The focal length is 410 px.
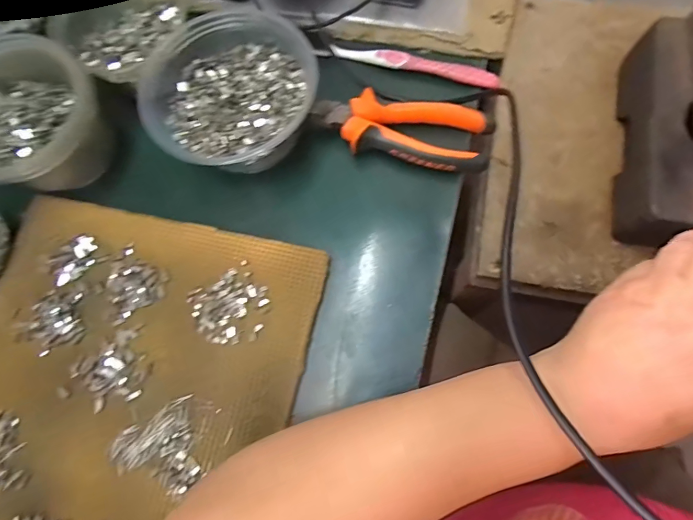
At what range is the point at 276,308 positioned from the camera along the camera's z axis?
1.034 ft

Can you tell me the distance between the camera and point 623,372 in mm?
204

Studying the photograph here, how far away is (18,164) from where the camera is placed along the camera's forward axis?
1.029ft

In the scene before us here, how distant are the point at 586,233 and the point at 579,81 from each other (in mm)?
146

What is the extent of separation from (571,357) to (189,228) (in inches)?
11.48

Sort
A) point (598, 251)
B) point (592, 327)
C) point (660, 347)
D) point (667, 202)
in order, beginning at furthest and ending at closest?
point (598, 251) > point (667, 202) > point (592, 327) > point (660, 347)

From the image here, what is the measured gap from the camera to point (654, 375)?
198 millimetres

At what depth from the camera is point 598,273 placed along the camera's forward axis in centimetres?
32.9

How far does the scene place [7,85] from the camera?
34.2 centimetres

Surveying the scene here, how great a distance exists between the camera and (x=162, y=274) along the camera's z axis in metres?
0.33

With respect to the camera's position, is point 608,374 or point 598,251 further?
point 598,251

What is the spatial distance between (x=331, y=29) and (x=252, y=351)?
297mm

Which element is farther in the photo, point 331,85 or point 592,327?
point 331,85

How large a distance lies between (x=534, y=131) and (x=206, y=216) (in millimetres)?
300

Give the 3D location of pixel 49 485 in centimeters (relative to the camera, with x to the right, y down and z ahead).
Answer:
(-21.8, 16.6, 30.5)

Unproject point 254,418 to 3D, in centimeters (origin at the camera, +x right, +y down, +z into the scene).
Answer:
(-6.7, 11.6, 30.1)

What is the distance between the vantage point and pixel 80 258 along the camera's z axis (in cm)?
34.0

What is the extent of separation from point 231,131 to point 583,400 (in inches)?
11.95

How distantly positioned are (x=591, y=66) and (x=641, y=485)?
37.6 centimetres

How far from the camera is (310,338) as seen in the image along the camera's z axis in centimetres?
31.3

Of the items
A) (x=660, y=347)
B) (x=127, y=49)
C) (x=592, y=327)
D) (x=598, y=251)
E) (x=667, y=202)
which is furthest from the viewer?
(x=127, y=49)

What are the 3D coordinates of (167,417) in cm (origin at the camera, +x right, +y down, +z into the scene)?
(-13.2, 11.6, 30.3)

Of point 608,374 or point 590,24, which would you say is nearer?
point 608,374
